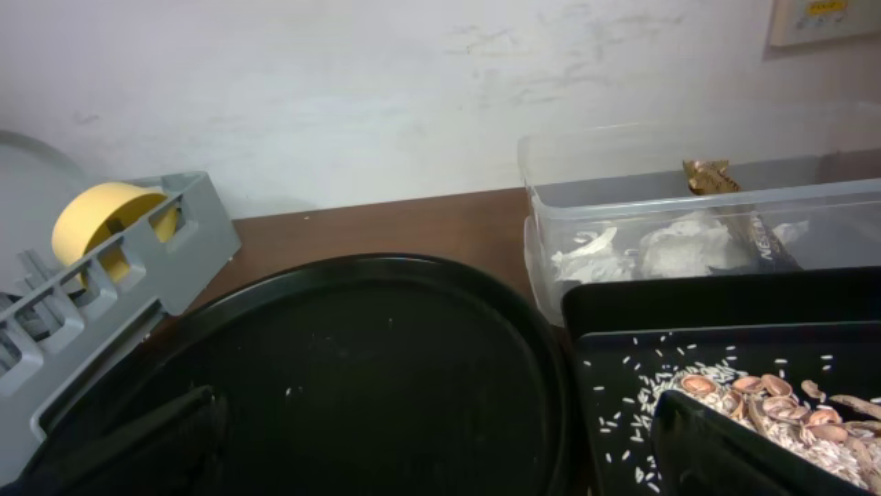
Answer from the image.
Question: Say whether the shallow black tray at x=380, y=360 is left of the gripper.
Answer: Yes

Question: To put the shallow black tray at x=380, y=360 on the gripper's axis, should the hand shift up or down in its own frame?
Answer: You'd move down.

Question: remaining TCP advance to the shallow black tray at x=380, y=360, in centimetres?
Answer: It's 21.4 centimetres.

